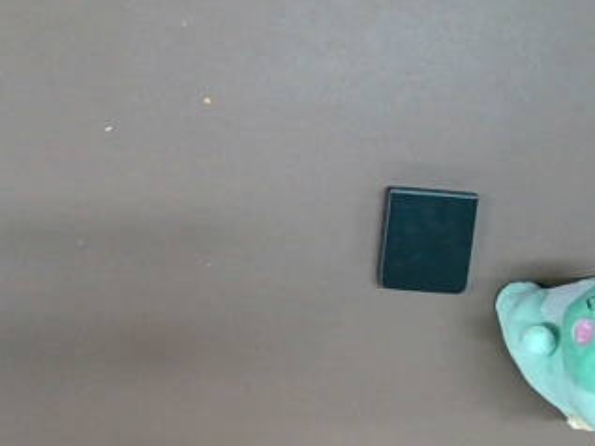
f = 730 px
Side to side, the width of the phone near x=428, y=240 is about eight centimetres.
